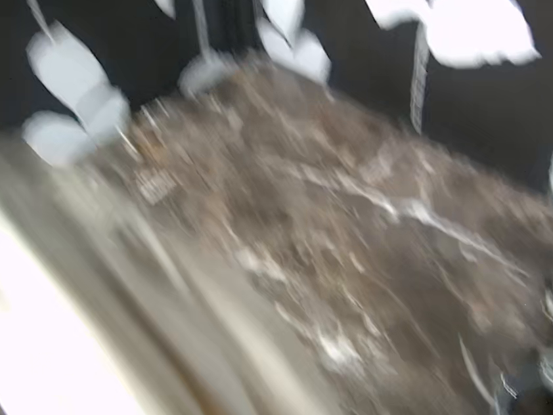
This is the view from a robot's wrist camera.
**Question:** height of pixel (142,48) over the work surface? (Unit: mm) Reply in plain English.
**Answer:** Pixel (142,48) is 50mm above the work surface.

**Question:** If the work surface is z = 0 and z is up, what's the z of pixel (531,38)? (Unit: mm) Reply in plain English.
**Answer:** Relative to the work surface, the height of pixel (531,38) is 108mm.

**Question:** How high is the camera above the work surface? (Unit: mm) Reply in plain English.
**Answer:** The lens's height over the work surface is 312mm.

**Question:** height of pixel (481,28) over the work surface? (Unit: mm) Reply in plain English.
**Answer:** Relative to the work surface, the height of pixel (481,28) is 105mm.

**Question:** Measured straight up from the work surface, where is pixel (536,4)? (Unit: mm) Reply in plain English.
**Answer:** Relative to the work surface, the height of pixel (536,4) is 134mm.

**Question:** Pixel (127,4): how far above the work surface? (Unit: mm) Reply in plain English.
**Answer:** Relative to the work surface, the height of pixel (127,4) is 104mm.

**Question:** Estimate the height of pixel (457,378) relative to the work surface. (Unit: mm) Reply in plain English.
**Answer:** Measured up from the work surface, pixel (457,378) is at 0mm.

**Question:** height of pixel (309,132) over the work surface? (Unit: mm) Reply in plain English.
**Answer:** Relative to the work surface, the height of pixel (309,132) is 0mm.

